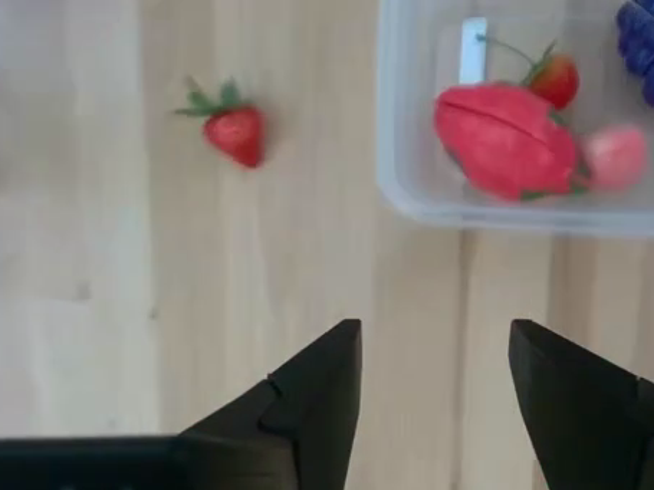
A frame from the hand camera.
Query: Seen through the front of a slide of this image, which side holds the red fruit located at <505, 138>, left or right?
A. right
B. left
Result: A
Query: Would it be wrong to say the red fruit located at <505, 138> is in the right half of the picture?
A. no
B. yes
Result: A
